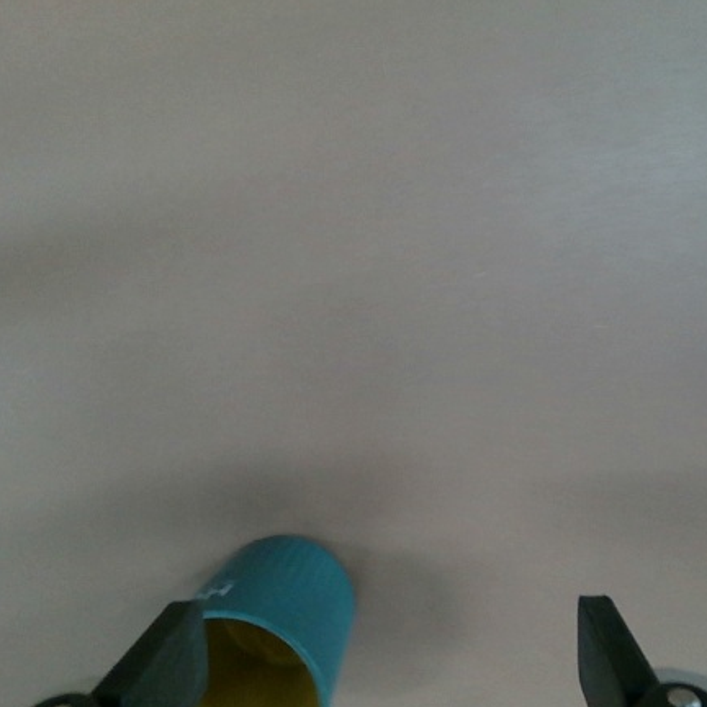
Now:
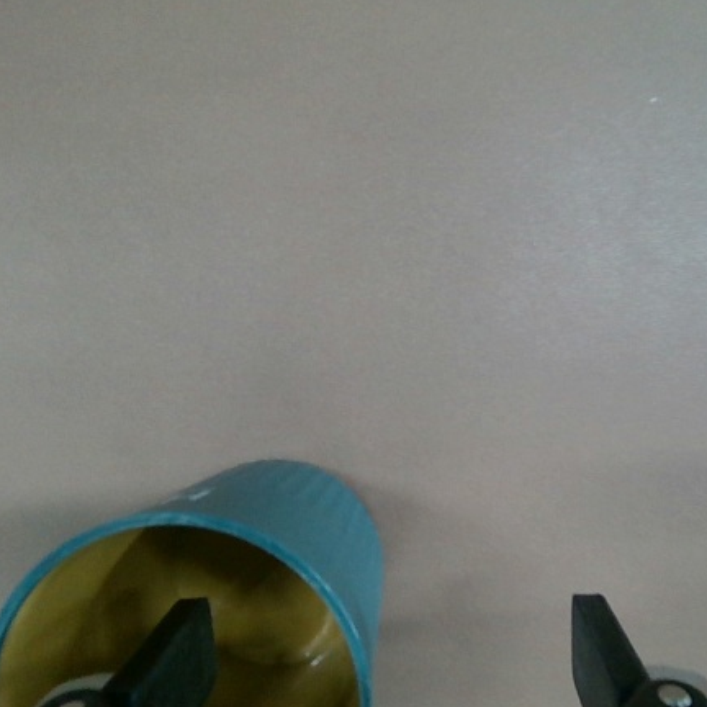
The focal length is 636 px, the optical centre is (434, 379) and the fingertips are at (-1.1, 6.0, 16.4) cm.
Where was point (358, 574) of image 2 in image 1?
[331, 629]
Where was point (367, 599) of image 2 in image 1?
[333, 650]
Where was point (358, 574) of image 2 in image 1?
[331, 629]
